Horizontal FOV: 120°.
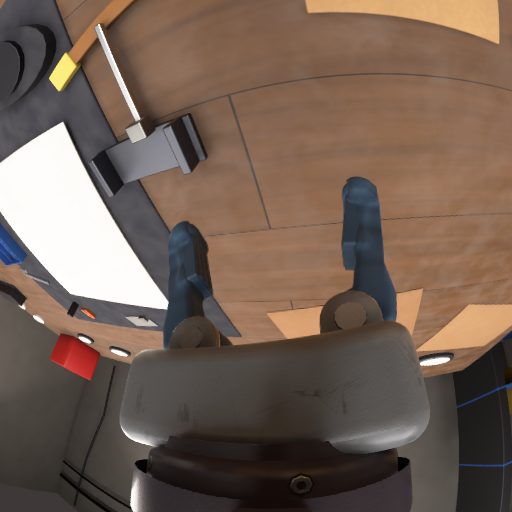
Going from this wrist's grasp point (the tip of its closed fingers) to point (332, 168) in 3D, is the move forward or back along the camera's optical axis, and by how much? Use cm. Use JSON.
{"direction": "forward", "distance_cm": 9.8}

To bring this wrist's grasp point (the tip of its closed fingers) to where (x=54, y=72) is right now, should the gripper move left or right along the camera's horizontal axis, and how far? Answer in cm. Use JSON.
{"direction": "left", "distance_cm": 21.3}

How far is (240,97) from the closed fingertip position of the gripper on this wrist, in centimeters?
13.1

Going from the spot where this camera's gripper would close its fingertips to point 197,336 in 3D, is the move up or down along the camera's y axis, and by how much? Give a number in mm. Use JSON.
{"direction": "down", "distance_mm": 46}

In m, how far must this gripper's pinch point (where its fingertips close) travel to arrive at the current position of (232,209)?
0.162

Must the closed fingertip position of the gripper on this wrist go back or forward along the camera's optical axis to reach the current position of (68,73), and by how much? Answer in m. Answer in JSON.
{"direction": "forward", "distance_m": 0.022}

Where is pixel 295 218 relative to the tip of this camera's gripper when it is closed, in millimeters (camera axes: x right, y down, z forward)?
(38, -22, 152)

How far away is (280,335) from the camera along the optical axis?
1.689 ft

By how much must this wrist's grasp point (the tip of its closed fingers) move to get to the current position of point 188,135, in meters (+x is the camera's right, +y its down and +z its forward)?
(-0.069, -0.091, 0.081)

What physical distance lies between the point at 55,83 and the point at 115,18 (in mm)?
98

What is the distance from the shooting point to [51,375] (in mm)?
1836

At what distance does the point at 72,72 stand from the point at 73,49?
2.5cm

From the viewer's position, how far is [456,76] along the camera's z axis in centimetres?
11.9

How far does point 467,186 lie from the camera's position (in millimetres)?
194

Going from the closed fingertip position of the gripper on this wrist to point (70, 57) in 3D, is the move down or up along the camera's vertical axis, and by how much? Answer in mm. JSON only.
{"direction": "up", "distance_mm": 172}

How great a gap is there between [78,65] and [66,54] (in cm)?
2.0

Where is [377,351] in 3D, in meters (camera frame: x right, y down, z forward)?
(0.023, 0.018, 0.040)

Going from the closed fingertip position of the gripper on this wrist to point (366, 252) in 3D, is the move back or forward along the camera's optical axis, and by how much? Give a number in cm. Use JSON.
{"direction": "back", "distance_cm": 4.4}

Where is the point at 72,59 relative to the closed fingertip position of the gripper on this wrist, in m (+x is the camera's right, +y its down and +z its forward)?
(-0.185, -0.170, 0.013)

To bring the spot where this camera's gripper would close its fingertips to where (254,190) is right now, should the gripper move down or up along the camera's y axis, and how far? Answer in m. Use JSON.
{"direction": "up", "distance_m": 0.048}
